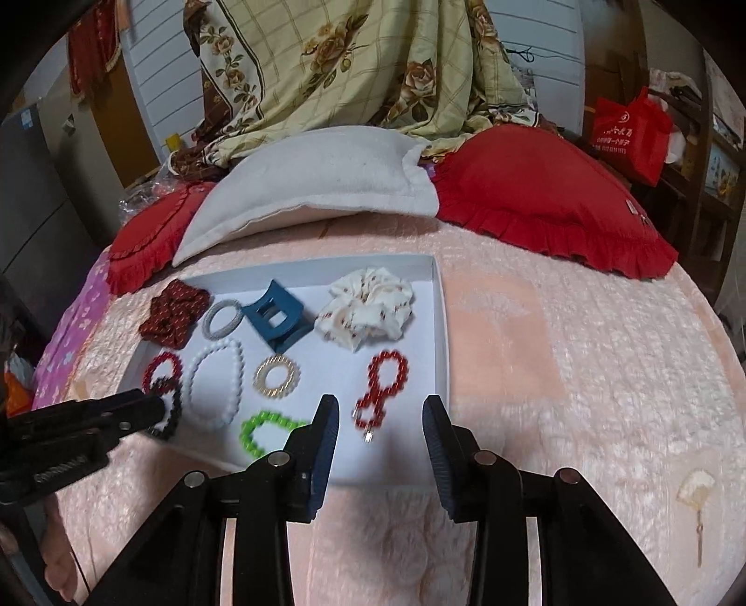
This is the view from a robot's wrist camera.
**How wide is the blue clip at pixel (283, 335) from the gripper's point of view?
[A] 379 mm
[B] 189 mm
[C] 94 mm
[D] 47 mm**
D

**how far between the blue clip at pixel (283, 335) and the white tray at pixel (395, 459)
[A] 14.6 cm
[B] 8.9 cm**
A

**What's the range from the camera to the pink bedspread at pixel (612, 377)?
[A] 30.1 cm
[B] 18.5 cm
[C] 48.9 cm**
B

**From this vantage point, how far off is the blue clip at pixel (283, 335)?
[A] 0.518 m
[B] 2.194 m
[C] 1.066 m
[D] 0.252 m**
D

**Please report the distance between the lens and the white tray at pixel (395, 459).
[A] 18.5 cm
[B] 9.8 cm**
A

